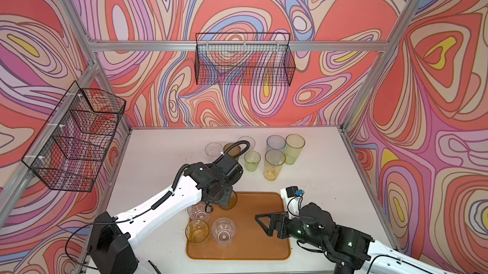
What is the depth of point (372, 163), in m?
1.045
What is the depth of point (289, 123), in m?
1.265
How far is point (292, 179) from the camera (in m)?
1.028
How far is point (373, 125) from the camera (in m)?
1.037
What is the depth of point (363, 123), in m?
1.121
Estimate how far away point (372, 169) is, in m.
1.055
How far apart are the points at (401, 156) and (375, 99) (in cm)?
30.5
